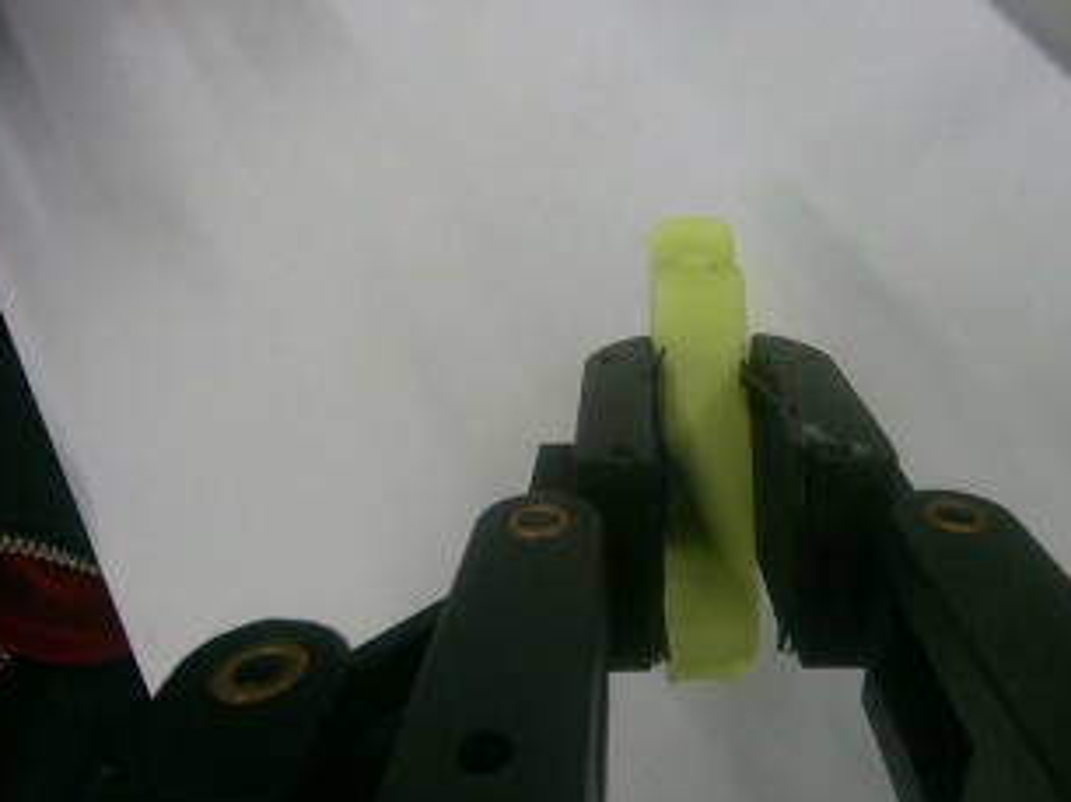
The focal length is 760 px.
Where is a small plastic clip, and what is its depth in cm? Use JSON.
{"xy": [701, 460], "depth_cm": 9.4}
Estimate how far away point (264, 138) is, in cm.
19.4
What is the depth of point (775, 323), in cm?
14.1
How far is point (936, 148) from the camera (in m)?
0.14
